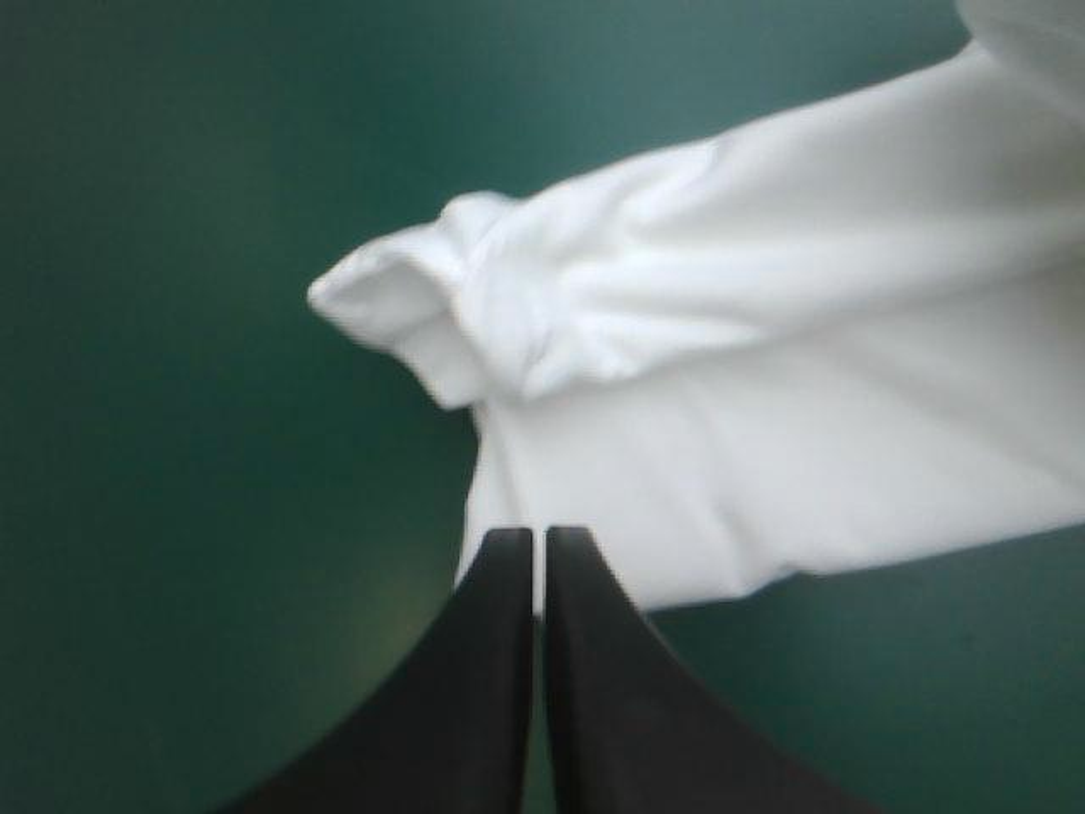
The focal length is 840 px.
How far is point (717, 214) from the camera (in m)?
0.286
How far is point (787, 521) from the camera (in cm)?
28.0
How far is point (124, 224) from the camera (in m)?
0.339
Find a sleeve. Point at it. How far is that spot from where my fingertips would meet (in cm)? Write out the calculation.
Where the fingertips would meet: at (546, 585), depth: about 12.0 cm
Sleeve: at (924, 185), depth: about 27.0 cm
Forward = object depth - fingertip depth = 27.0 - 12.0 = 15.0 cm
Right of the fingertips: about 12.3 cm
Down from the fingertips: about -8.9 cm
Straight-line distance = sqrt(forward^2 + right^2 + down^2) = sqrt(15.0^2 + 12.3^2 + (-8.9)^2) = 21.3 cm
